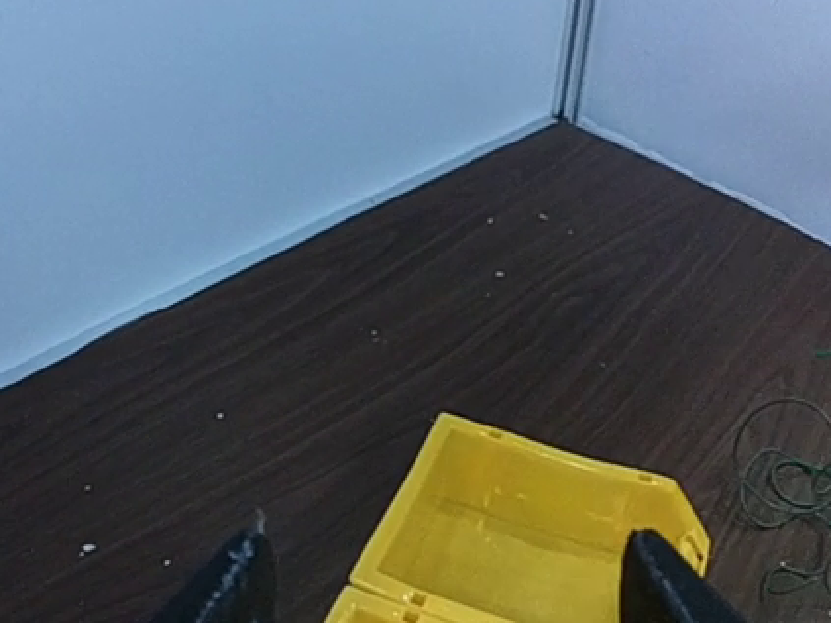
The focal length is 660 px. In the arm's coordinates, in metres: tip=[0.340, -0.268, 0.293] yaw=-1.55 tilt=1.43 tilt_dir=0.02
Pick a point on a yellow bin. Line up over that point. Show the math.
Yellow bin: at (499, 535)
Going straight down, the gripper lands: below the picture
Offset right in the picture ≈ 0.045 m
Offset up in the picture ≈ 0.170 m
Picture right, in the arm's axes = (cos(yaw), sin(yaw)) = (cos(-1.55), sin(-1.55)) = (0.021, -1.000)
Picture up, in the arm's axes = (-sin(yaw), cos(yaw)) = (1.000, 0.021)
Move = offset right × picture right + offset up × picture up = 0.045 × (0.021, -1.000) + 0.170 × (1.000, 0.021) = (0.171, -0.041) m
New position = tip + move = (0.340, -0.268) + (0.171, -0.041) = (0.511, -0.309) m
Length of the move = √(0.171² + (-0.041)²) = 0.176 m
Lined up before the move (within 0.02 m)? 0.176 ≥ 0.02, so no
